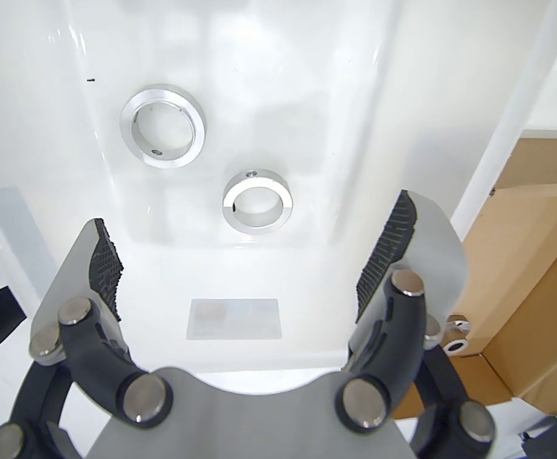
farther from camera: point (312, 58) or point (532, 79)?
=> Looks like point (312, 58).
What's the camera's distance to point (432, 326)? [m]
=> Roughly 0.084 m from the viewpoint.
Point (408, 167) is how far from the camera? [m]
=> I'd estimate 0.216 m.
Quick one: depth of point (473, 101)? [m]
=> Point (473, 101) sits about 0.189 m away.
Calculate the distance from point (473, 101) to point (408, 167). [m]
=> That's roughly 0.060 m.
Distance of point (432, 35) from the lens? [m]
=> Looks like 0.160 m.
